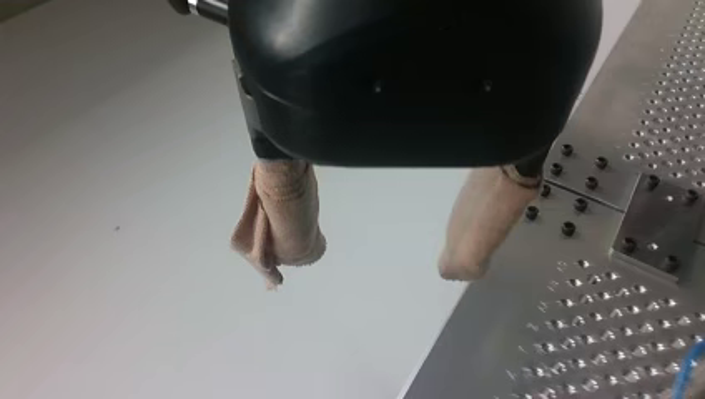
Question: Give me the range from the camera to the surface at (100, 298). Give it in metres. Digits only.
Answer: 1.081

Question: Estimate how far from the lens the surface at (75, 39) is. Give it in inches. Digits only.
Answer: 70.7

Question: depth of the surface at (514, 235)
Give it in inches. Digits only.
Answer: 15.3

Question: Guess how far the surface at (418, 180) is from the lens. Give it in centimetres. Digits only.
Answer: 124.1

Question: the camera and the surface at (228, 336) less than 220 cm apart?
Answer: Yes.

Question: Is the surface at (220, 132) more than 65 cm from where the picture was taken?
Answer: Yes.

